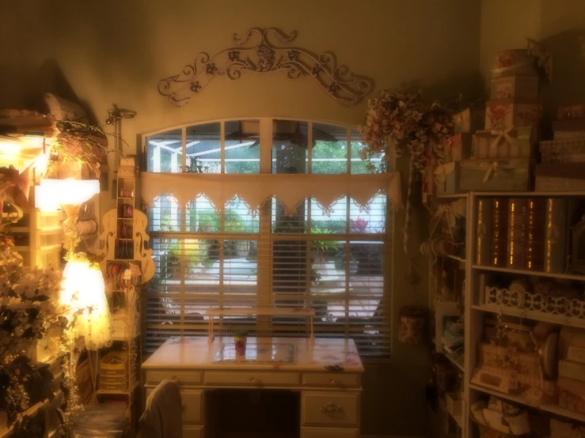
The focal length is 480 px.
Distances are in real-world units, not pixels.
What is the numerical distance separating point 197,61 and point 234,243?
134 centimetres

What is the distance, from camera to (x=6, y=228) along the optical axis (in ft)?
8.25

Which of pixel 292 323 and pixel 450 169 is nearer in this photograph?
pixel 450 169

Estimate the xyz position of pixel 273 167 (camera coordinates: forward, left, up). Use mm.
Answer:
(3506, 139, 378)

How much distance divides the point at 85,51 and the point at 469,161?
9.01 feet

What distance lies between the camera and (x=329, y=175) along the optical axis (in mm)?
3357

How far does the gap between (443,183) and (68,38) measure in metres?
2.80

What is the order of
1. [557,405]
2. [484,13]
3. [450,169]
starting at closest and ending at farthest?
[557,405], [450,169], [484,13]

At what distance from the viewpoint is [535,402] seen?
7.52 ft

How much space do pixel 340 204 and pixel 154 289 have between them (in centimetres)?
151

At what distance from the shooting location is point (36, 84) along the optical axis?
3227mm

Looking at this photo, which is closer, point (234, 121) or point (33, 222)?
point (33, 222)

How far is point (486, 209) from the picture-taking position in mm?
2475

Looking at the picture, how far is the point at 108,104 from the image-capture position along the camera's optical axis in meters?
3.47

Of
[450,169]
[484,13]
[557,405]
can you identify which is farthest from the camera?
[484,13]

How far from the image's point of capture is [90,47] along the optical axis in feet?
11.3

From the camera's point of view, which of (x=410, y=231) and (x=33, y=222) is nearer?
(x=33, y=222)

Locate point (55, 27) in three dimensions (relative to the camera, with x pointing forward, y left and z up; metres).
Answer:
(3.42, 1.69, 1.37)

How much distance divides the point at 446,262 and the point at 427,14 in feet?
5.68

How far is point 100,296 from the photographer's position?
9.73ft

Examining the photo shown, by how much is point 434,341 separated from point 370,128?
149 centimetres

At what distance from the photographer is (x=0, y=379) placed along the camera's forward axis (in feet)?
6.38

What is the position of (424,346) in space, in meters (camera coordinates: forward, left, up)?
(3.42, -0.94, -0.91)
